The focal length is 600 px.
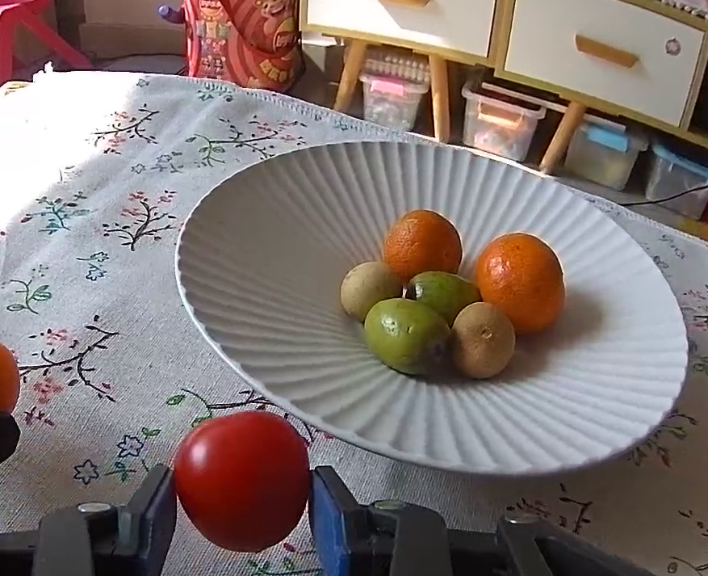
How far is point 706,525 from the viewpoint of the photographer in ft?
0.667

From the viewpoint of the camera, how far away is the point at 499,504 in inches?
7.83

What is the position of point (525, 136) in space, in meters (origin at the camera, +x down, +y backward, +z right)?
(-0.313, -1.183, 0.362)

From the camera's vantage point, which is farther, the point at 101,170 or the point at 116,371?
the point at 101,170

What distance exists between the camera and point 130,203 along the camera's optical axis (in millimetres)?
323

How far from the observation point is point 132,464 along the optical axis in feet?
0.629

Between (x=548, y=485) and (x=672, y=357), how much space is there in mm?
69

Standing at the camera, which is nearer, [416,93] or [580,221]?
[580,221]

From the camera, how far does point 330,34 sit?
114.3 centimetres

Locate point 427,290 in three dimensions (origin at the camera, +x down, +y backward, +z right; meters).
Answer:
(0.001, -0.245, 0.030)

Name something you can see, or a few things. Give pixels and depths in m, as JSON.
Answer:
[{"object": "red tomato", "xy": [242, 479], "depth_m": 0.125}, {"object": "white ribbed plate", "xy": [262, 245], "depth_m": 0.260}]

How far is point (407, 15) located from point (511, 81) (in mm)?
252

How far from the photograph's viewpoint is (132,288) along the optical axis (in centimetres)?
26.0

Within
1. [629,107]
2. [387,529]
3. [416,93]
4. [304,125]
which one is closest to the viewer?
[387,529]

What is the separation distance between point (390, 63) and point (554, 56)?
34.0cm

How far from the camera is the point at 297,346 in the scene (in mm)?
216

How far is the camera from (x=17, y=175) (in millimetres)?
330

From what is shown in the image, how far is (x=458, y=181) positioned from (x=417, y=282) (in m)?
0.094
